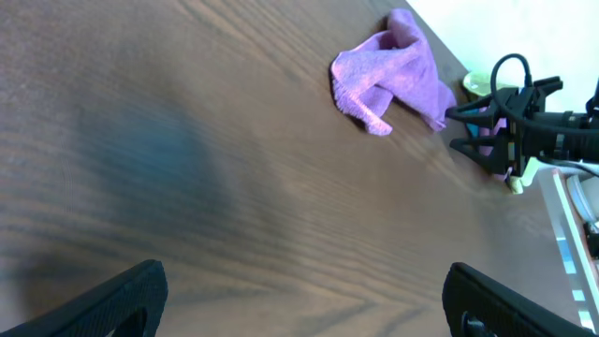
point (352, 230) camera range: 0.274 m
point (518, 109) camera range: 0.362 m
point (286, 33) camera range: 0.290 m
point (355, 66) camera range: 0.319 m
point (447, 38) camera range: 0.665 m
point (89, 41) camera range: 0.170 m
